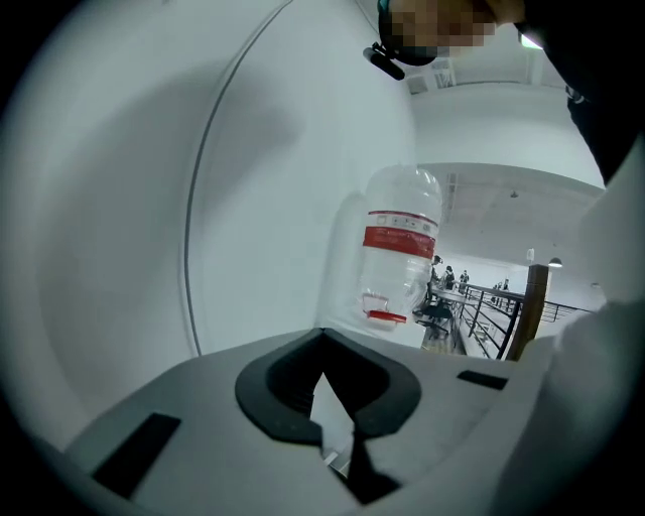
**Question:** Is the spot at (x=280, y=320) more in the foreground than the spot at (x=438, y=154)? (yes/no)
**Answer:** Yes

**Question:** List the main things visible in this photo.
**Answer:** plastic bottle, gripper, person, railing, wooden post, white wall

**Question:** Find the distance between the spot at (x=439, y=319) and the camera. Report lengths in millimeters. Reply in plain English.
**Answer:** Close to 2259 millimetres.

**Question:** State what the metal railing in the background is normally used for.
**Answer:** It is normally used to keep people from falling over an edge.

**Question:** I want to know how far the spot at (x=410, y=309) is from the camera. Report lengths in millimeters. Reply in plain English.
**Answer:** Roughly 367 millimetres.

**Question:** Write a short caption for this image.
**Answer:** Wrist-camera view of a clear bottle indoors

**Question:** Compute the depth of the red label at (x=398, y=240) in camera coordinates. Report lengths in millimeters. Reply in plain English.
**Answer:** That's 343 millimetres.

